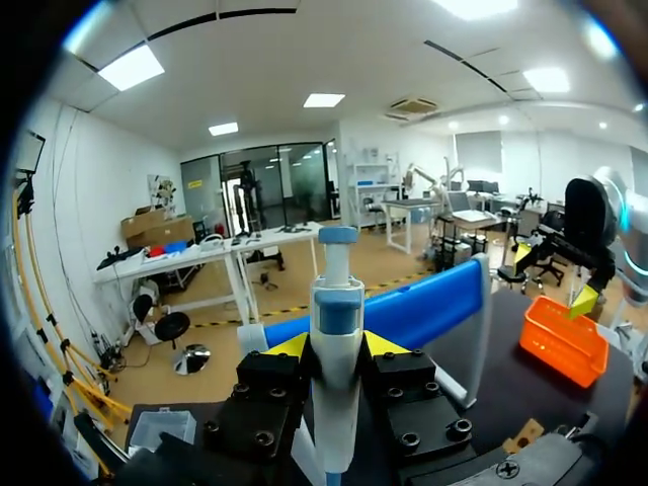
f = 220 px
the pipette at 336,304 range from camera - 0.3 ft
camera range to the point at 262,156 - 16.6 ft
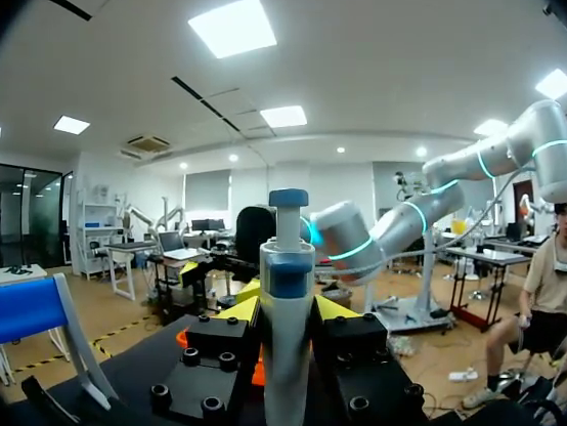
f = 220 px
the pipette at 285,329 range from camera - 0.3 ft
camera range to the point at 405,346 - 4.3 ft
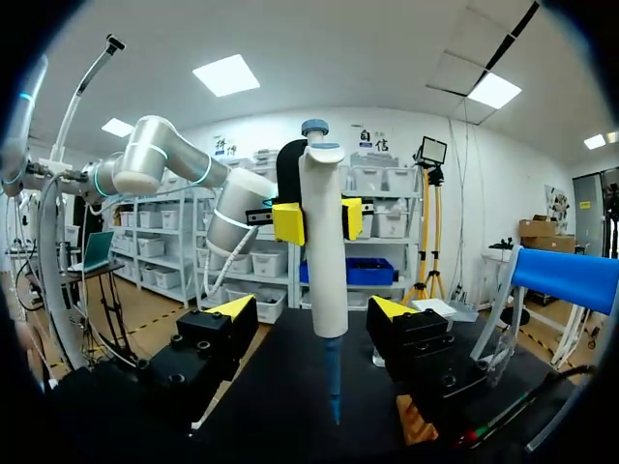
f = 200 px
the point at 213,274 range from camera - 6.4 ft
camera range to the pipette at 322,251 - 0.4 ft
